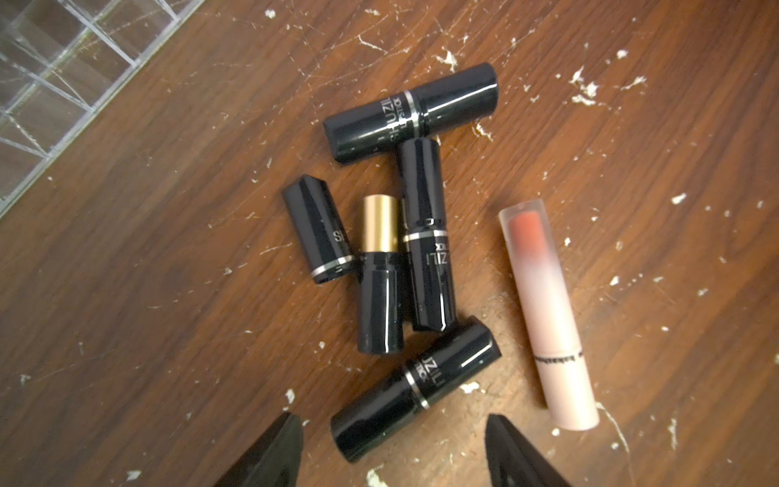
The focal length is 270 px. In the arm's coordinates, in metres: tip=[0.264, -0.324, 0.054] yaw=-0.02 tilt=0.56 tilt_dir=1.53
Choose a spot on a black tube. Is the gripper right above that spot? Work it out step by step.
Black tube: pixel (426, 239)
Where the gripper would land: (389, 400)
Gap right in the picture ≈ 0.015 m
Gap up in the picture ≈ 0.061 m
Picture right, in the arm's axes = (cos(yaw), sin(yaw)) = (cos(-0.02), sin(-0.02)) = (1.000, -0.020)
Picture up, in the arm's axes = (-sin(yaw), cos(yaw)) = (0.020, 1.000)
Move = gap right * picture right + gap up * picture up = 0.015 * (1.000, -0.020) + 0.061 * (0.020, 1.000) = (0.016, 0.061) m
Target = tip + move = (0.264, -0.324) + (0.016, 0.061) = (0.280, -0.263) m
Length of the move = sqrt(0.016^2 + 0.061^2) = 0.063 m
Lined up (within 0.02 m)? 0.063 >= 0.02, so no
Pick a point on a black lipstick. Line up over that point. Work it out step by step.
Black lipstick: pixel (458, 98)
Where the gripper would land: (389, 400)
Gap right in the picture ≈ 0.029 m
Gap up in the picture ≈ 0.118 m
Picture right, in the arm's axes = (cos(yaw), sin(yaw)) = (cos(-0.02), sin(-0.02)) = (1.000, -0.020)
Picture up, in the arm's axes = (-sin(yaw), cos(yaw)) = (0.020, 1.000)
Move = gap right * picture right + gap up * picture up = 0.029 * (1.000, -0.020) + 0.118 * (0.020, 1.000) = (0.031, 0.117) m
Target = tip + move = (0.264, -0.324) + (0.031, 0.117) = (0.295, -0.207) m
Length of the move = sqrt(0.031^2 + 0.117^2) = 0.121 m
Lined up before moving (within 0.02 m)? 0.121 >= 0.02, so no
